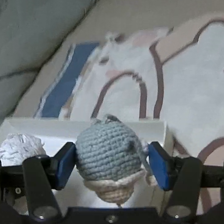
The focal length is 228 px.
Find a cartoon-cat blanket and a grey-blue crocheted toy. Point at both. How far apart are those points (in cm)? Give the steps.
Cartoon-cat blanket: pixel (216, 68), depth ≈ 33.0 cm
Grey-blue crocheted toy: pixel (108, 155), depth ≈ 12.4 cm
Gap in the image plane ≈ 17.8 cm
Depth gap = 33.0 - 12.4 = 20.6 cm
Total distance = √(gap in the image plane² + depth gap²) = √(17.8² + 20.6²) = 27.2 cm
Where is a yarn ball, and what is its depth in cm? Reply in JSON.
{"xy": [21, 147], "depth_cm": 20.0}
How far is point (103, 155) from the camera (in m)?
0.124
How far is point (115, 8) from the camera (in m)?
0.683
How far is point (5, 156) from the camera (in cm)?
19.3
